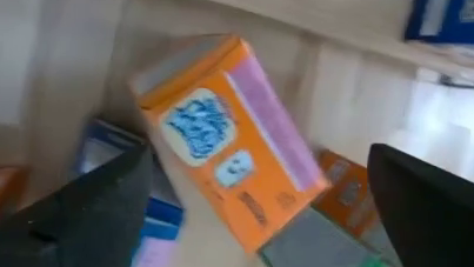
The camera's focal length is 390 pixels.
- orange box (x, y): (226, 137)
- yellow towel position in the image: not in this picture
